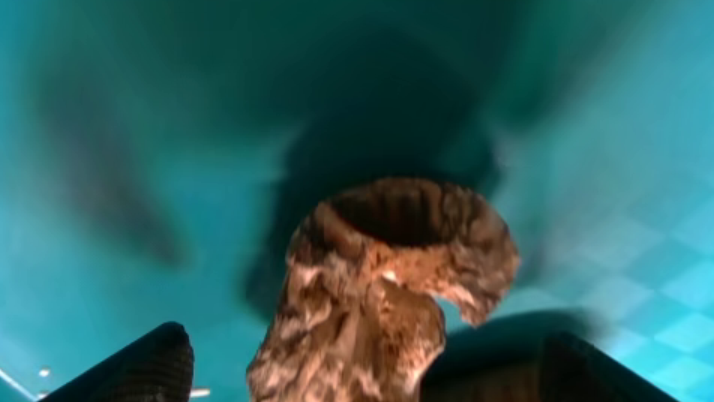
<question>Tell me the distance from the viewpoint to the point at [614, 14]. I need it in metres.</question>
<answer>0.068 metres</answer>
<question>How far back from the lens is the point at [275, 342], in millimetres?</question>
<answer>92 millimetres</answer>
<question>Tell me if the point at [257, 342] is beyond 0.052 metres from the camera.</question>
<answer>yes</answer>
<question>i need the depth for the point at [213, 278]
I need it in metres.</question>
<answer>0.109 metres</answer>
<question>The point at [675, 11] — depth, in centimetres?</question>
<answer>6.7 centimetres</answer>
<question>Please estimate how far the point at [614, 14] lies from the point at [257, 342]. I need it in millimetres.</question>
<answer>104 millimetres</answer>
